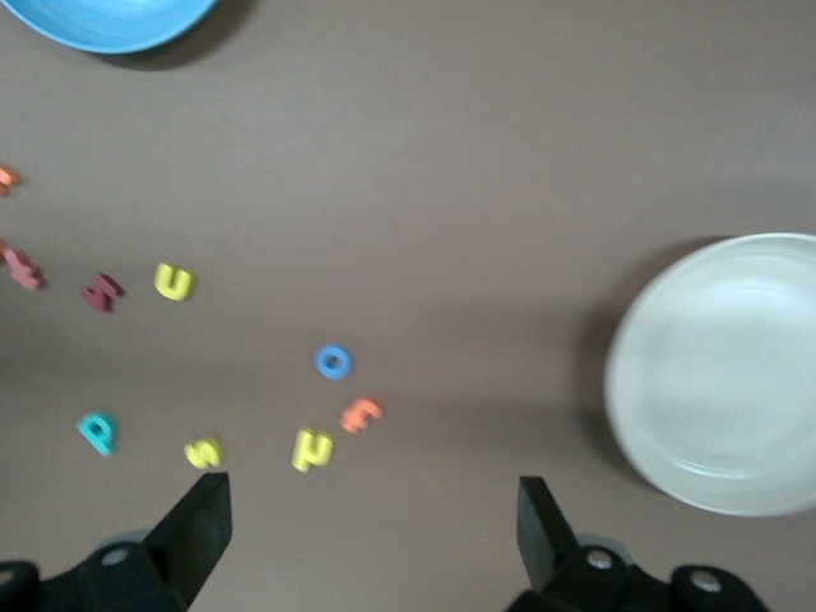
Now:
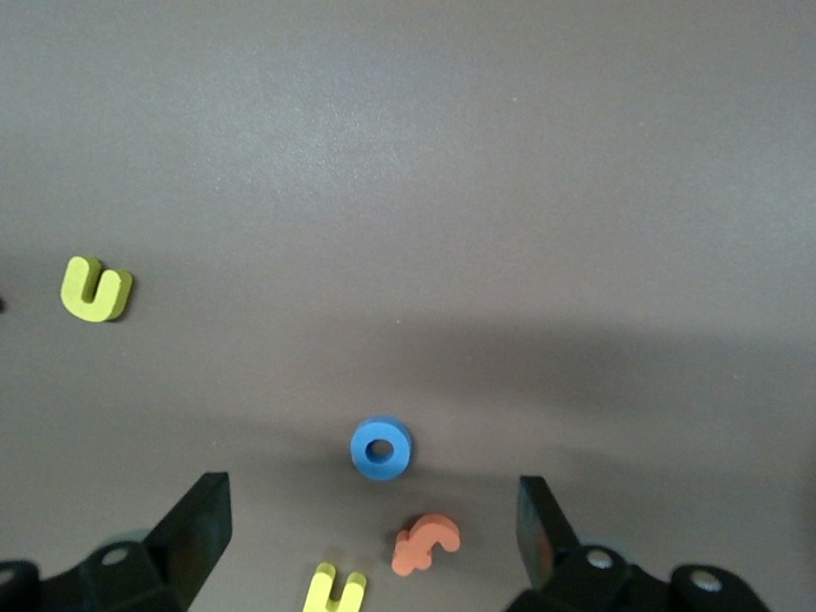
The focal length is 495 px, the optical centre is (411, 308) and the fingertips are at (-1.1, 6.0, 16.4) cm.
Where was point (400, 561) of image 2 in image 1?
[348, 424]
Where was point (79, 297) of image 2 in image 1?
[165, 285]
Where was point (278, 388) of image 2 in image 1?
[276, 330]
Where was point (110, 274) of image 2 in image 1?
[182, 273]
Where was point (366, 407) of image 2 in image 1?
[325, 339]
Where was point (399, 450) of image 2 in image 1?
[345, 363]
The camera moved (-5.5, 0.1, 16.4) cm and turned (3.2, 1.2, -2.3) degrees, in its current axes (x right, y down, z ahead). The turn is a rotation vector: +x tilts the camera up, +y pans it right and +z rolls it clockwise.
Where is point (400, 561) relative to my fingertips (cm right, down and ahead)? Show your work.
Same point in image 1: (348, 424)
Lens distortion: small
With the camera's turn undone = (348, 424) rotated by (-3.2, -1.2, 2.3) degrees = (331, 451)
Parallax in y = 451 - 561 = -110 px
Pixels from centre = 451 - 308 = 143 px
Depth = (focal length * move down - pixels from centre * move ahead) / parallax = (495 * 0.1 - 143 * 16.4) / (-110) = (49.5 - 2345.2) / (-110) = -2295.7 / (-110) = 20.9 cm
Right of the camera = (x - centre x) * depth / focal length = (400 - 411) * 20.9 / 495 = -0.5 cm
Down from the camera = (y - centre y) * depth / focal length = (561 - 308) * 20.9 / 495 = 10.7 cm
Offset = (right, down, depth) - fingertips = (-0.5, 10.7, 20.9) - (-1.1, 6.0, 16.4) = (0.6, 4.7, 4.5) cm
If I closed now, would that point be between the fingertips? no
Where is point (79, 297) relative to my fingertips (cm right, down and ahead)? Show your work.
Same point in image 1: (165, 285)
Lens distortion: small
With the camera's turn undone = (165, 285) rotated by (-3.2, -1.2, 2.3) degrees = (153, 302)
Parallax in x = 153 - 79 = 74 px
Pixels from centre = 153 - 411 = -258 px
Depth = (focal length * move right - pixels from centre * move ahead) / parallax = (495 * (-5.5) - (-258) * 16.4) / 74 = (-2722.5 - (-4231.2)) / 74 = 1508.7 / 74 = 20.4 cm
Right of the camera = (x - centre x) * depth / focal length = (79 - 411) * 20.4 / 495 = -13.7 cm
Down from the camera = (y - centre y) * depth / focal length = (297 - 308) * 20.4 / 495 = -0.5 cm
Offset = (right, down, depth) - fingertips = (-13.7, -0.5, 20.4) - (-1.1, 6.0, 16.4) = (-12.6, -6.5, 4.0) cm
If I closed now, would that point be between the fingertips? no
